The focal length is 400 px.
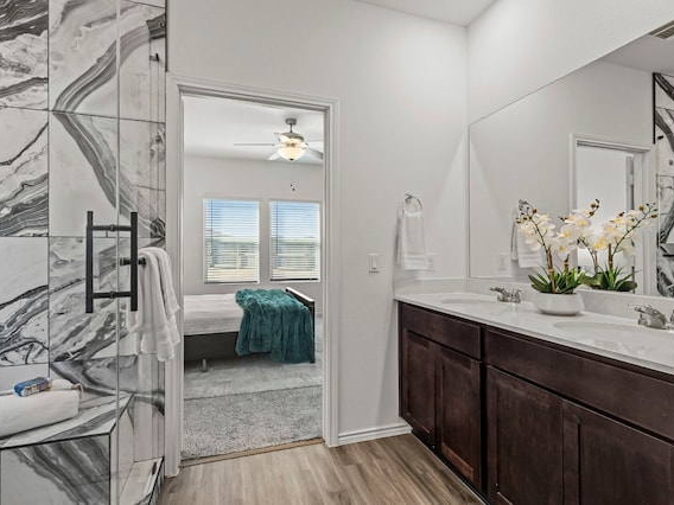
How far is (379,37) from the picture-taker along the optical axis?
2657 mm

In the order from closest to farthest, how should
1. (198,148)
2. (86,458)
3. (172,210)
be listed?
(86,458) < (172,210) < (198,148)

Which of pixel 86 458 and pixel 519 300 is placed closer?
pixel 86 458

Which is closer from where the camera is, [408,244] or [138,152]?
[138,152]

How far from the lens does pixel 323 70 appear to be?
253cm

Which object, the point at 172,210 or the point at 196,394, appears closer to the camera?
the point at 172,210

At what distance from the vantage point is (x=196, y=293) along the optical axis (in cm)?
661

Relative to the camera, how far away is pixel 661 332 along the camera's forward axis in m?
1.55

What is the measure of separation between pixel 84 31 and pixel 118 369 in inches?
48.1

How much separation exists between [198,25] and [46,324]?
1.83 metres

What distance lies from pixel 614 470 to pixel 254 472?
1.76m

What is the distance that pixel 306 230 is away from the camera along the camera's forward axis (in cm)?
732

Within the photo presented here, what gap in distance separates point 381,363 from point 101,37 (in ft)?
7.45

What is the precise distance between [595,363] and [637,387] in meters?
0.15

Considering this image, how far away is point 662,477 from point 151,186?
2.34 m

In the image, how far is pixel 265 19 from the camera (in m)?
2.41

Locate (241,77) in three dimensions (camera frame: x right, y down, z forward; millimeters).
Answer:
(-565, -1040, 2366)

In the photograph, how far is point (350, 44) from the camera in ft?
8.50

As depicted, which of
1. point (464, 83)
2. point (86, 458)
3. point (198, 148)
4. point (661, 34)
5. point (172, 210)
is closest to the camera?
point (86, 458)

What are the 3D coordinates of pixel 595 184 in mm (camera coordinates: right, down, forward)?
(1334, -353, 2007)

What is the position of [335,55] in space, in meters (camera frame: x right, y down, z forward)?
(-0.01, -1.28, 2.56)

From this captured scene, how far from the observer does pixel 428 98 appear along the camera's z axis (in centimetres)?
279

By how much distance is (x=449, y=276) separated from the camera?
113 inches
